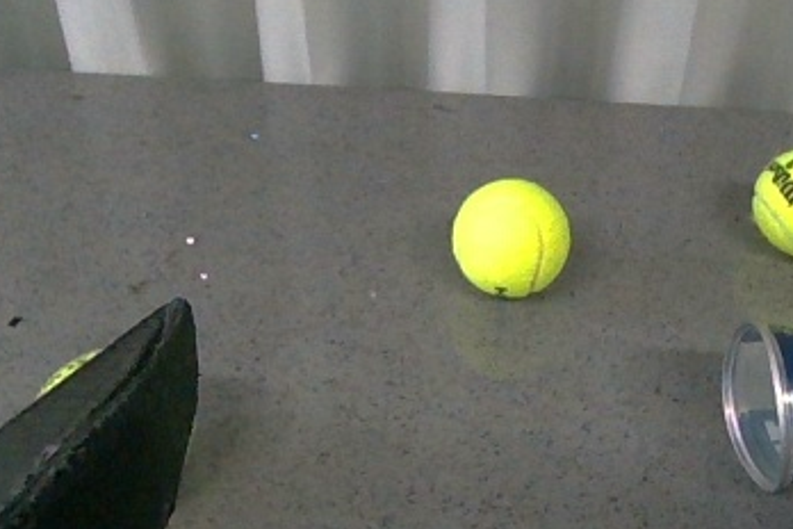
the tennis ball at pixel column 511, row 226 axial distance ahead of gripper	334 millimetres.
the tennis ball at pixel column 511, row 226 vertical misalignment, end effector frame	216 millimetres down.
